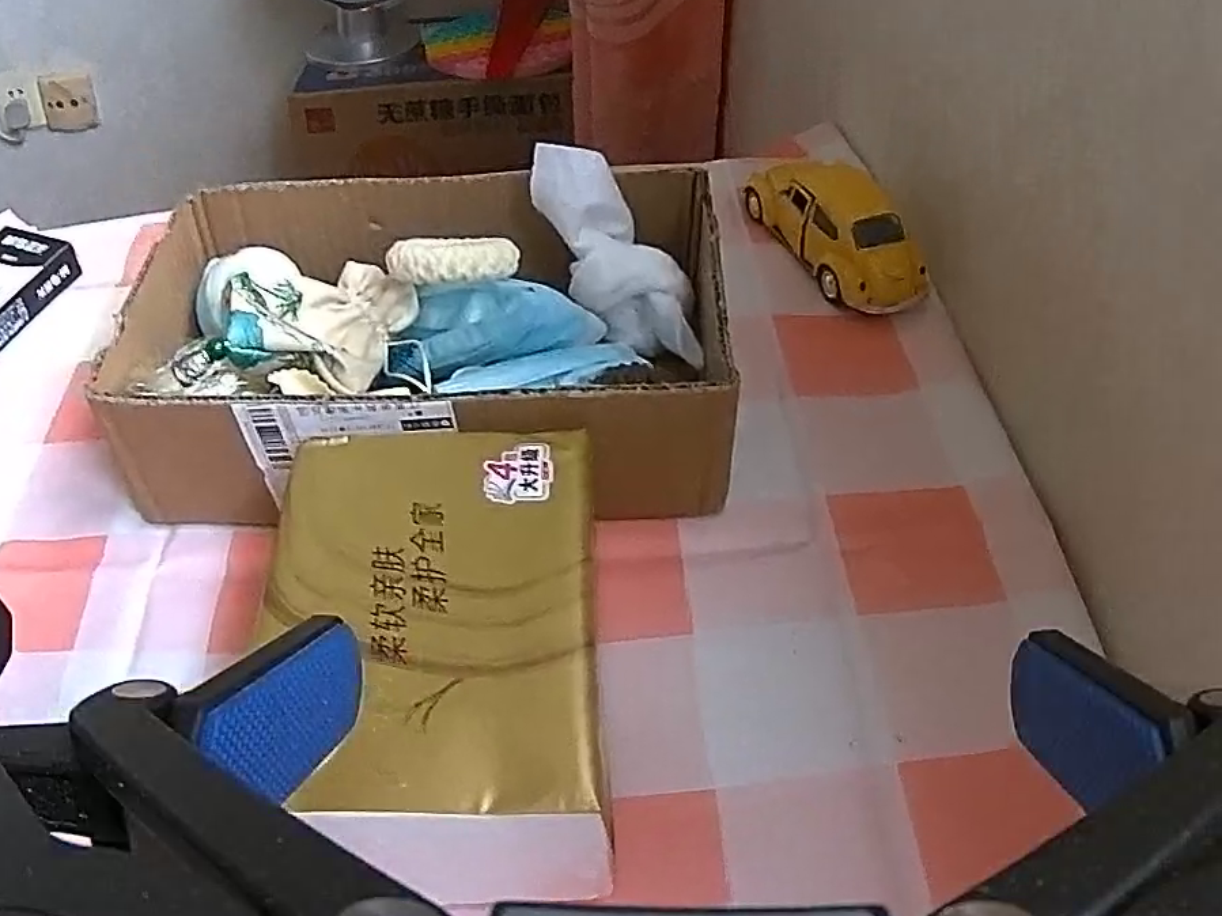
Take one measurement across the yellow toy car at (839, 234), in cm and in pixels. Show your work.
Physical size ≈ 5.2 cm
Edge pixels: (805, 267), (884, 192)
Apparent size = sqrt((884 - 805)^2 + (267 - 192)^2) = 109 px
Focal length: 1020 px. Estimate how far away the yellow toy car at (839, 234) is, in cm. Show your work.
Distance from the camera = focal length * physical size / apparent size = 1020 * 5.2 / 109 = 48.7 cm
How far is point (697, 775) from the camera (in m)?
0.290
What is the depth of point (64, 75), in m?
1.189
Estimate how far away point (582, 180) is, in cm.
39.1
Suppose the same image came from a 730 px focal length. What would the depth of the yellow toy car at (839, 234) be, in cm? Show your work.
Distance from the camera = focal length * physical size / apparent size = 730 * 5.2 / 109 = 34.8 cm
